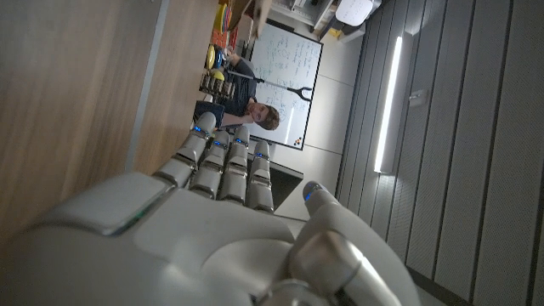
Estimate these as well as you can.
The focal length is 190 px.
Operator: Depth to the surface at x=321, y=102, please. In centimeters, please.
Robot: 235.7
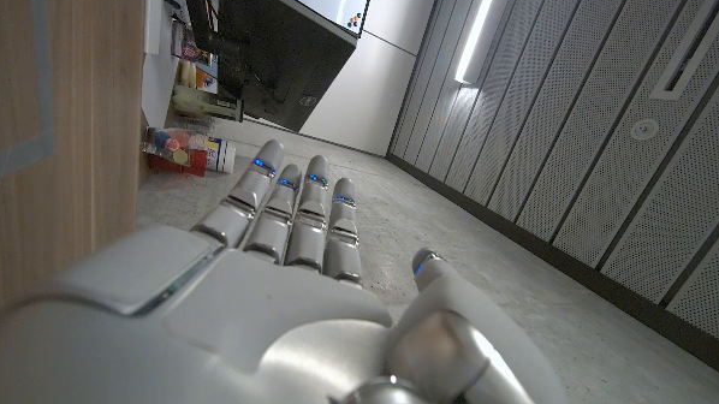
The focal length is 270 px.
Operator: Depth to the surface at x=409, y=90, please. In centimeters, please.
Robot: 243.0
